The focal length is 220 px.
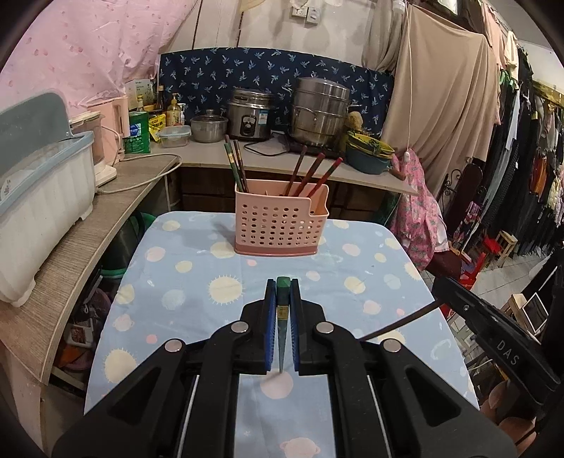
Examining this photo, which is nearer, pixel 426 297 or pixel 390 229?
pixel 426 297

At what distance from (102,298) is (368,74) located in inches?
66.03

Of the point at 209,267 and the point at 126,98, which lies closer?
the point at 209,267

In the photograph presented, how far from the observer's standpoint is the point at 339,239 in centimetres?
54.4

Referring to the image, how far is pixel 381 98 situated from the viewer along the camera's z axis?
105.6 cm

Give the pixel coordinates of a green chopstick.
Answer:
(283, 284)

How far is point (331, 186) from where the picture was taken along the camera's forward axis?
3.179 ft

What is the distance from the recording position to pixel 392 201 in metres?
1.040

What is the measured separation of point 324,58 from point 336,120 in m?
0.499

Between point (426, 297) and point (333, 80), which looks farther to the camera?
point (333, 80)

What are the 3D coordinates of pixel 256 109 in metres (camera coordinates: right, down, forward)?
(-0.126, -0.563, 0.910)

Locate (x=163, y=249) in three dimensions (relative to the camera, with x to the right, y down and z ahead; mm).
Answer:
(-259, 47, 420)

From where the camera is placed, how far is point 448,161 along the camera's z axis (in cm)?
109.3

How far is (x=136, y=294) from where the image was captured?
320mm

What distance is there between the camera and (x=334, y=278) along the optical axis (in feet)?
1.421

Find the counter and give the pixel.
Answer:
(183, 282)

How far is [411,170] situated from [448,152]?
0.410 metres

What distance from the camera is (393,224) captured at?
1.069 m

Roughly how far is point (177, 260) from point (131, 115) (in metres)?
0.666
